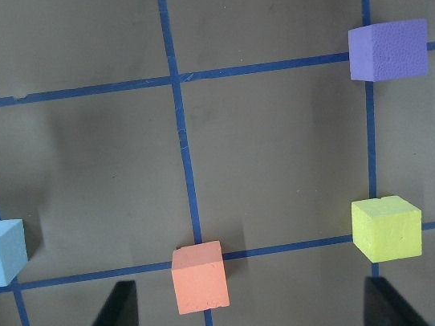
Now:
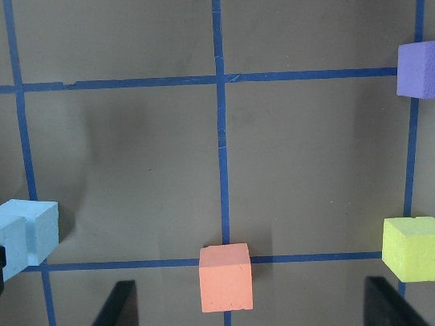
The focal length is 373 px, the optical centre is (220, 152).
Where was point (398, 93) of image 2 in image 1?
[352, 78]
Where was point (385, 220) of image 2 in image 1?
[352, 203]
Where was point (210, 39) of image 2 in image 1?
[160, 40]
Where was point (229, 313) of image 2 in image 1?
[209, 312]
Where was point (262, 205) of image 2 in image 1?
[230, 201]
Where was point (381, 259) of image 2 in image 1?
[352, 242]
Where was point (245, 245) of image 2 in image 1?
[217, 242]
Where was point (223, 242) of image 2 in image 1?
[195, 241]
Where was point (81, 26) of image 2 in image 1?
[26, 38]
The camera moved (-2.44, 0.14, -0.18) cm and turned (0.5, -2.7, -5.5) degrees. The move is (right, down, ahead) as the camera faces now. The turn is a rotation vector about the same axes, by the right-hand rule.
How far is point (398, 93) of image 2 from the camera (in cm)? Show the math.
Match in image 1: (352, 78)
Lens distortion: small
With the camera's turn undone = (352, 78) rotated by (-0.5, 2.7, 5.5) degrees = (378, 94)
Parallax in x = 378 − 398 = -20 px
Pixels from centre = 378 − 220 = 158 px
Depth = (focal length × move right − pixels from centre × move ahead) ÷ parallax = (373 × (-2.44) − 158 × (-0.18)) ÷ (-20) = (-910.12 − (-28.44)) ÷ (-20) = -881.68 ÷ (-20) = 44.1 cm
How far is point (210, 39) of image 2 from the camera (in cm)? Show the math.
Match in image 1: (160, 40)
Lens distortion: small
With the camera's turn undone = (160, 40) rotated by (-0.5, 2.7, 5.5) degrees = (189, 40)
Parallax in x = 189 − 210 = -21 px
Pixels from centre = 189 − 220 = -31 px
Depth = (focal length × move right − pixels from centre × move ahead) ÷ parallax = (373 × (-2.44) − (-31) × (-0.18)) ÷ (-21) = (-910.12 − 5.58) ÷ (-21) = -915.7 ÷ (-21) = 43.6 cm
